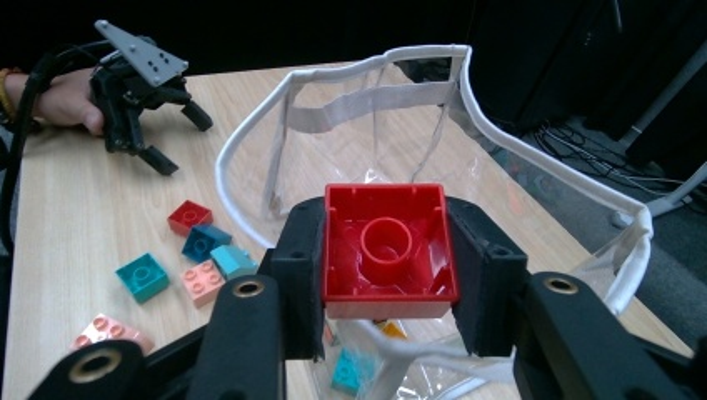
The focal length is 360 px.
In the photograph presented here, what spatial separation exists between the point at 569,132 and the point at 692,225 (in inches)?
26.15

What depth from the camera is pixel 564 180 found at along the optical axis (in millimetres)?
228

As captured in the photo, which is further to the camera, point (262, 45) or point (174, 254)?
point (262, 45)

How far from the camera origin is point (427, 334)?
35.5 cm

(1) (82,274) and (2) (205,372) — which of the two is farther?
(1) (82,274)

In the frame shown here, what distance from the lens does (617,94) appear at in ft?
5.931

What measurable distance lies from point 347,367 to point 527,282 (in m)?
0.266

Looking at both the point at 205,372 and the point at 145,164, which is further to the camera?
the point at 145,164

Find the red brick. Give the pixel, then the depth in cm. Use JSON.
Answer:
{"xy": [387, 250], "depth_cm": 10.5}

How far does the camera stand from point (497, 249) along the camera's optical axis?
75 millimetres

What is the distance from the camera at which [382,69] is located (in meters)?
0.297

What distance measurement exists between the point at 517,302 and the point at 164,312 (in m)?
0.337

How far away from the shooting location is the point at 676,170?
174.7 cm

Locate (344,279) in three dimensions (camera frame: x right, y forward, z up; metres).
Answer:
(-0.002, 0.095, -0.021)

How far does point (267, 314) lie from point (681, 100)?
2.158 meters

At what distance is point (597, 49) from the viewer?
1492 millimetres

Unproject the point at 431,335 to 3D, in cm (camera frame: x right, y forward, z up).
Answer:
(7.7, 35.4, -13.3)

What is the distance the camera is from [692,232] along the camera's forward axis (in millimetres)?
1538
